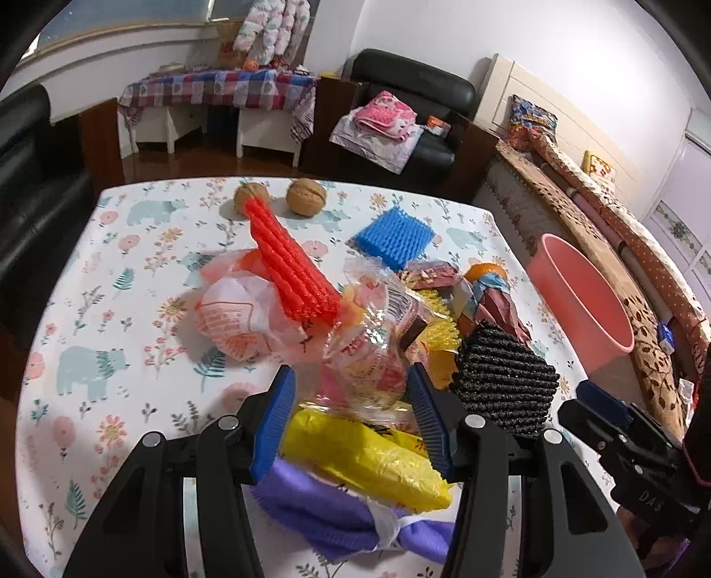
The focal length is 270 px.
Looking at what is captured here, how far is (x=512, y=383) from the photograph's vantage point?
0.490ft

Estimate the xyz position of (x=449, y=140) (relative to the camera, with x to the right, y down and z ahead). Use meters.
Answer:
(0.527, -0.886, 1.256)

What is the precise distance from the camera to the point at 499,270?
251mm

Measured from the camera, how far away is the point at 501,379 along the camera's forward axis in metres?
0.147

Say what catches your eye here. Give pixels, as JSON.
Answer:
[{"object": "crinkled clear wrapper", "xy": [378, 347]}]

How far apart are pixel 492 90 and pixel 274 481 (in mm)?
2084

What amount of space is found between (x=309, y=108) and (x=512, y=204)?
40.23 inches

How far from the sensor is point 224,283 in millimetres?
137

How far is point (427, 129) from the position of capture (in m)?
1.268

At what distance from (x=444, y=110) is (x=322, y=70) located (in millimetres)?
849

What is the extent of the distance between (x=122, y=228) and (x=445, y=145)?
144.1cm

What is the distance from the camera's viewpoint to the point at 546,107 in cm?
117.8

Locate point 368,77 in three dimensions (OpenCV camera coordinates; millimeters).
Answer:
(92, -1386, 1272)

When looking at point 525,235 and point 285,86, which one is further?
point 285,86

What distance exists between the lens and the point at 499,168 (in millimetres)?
1070

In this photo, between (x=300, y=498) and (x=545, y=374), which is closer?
(x=300, y=498)

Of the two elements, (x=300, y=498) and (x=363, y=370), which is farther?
(x=363, y=370)

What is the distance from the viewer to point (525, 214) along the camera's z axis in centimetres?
85.8
